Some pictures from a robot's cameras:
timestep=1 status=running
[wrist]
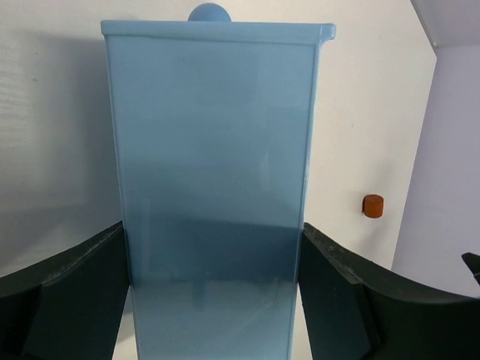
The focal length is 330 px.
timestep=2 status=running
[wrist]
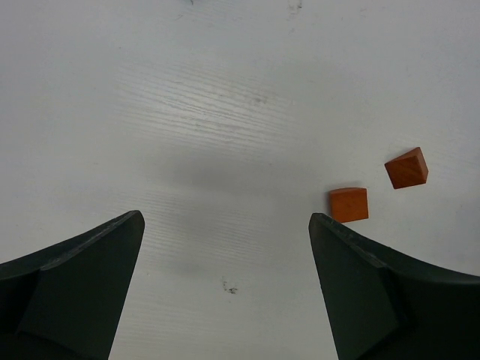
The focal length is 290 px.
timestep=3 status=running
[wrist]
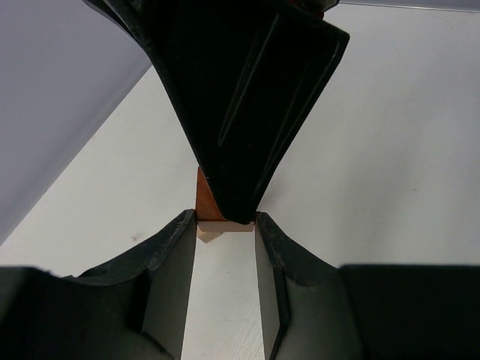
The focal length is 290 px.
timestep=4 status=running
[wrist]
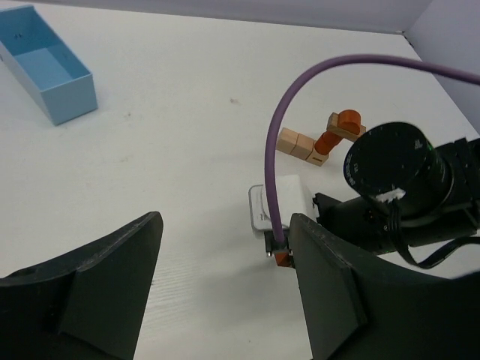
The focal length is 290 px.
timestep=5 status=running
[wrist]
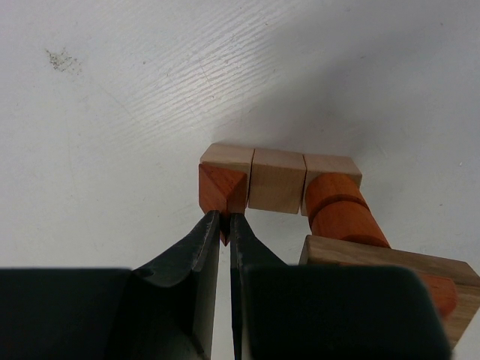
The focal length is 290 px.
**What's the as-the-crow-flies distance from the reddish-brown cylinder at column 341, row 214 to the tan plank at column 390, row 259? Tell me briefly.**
Just about 2.9 cm.

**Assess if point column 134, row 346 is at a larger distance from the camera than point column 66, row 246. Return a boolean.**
false

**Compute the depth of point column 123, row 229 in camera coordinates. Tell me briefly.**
About 23.0 cm from the camera.

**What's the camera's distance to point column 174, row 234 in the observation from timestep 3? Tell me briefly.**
About 10.9 cm from the camera.

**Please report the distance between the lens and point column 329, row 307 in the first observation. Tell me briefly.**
The depth is 9.8 cm.

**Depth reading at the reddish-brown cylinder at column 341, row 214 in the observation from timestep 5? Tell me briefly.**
That's 12.3 cm.

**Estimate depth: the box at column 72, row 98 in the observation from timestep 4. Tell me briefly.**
Looks like 42.3 cm.

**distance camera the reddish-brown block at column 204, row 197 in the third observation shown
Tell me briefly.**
Roughly 14.5 cm.

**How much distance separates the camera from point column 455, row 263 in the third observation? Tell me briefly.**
It's about 33.9 cm away.

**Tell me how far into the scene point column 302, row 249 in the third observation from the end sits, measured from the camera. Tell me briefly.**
9.6 cm or so.

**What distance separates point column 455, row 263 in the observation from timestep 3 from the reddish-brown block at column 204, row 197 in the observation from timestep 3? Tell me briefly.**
34.6 cm

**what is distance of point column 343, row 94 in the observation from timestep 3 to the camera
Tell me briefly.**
49.9 cm, roughly.

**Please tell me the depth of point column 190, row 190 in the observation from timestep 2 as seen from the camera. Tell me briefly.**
The camera is 27.3 cm from point column 190, row 190 in the observation from timestep 2.

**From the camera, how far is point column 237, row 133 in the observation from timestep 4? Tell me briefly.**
Point column 237, row 133 in the observation from timestep 4 sits about 51.9 cm away.

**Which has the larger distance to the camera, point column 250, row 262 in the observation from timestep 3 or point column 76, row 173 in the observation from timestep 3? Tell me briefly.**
Point column 76, row 173 in the observation from timestep 3 is deeper.

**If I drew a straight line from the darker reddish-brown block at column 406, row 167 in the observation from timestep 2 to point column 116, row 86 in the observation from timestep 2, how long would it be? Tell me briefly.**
I get 27.9 cm.

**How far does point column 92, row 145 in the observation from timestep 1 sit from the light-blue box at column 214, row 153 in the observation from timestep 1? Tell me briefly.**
Looks like 7.5 cm.

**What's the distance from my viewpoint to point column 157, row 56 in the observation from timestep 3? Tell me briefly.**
About 9.3 cm.

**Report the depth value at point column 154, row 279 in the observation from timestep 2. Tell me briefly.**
It's roughly 28.2 cm from the lens.

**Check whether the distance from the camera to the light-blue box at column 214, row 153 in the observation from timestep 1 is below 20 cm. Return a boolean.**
true

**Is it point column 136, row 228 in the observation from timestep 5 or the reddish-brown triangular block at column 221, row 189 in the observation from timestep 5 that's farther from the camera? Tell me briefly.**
Point column 136, row 228 in the observation from timestep 5 sits farther back.

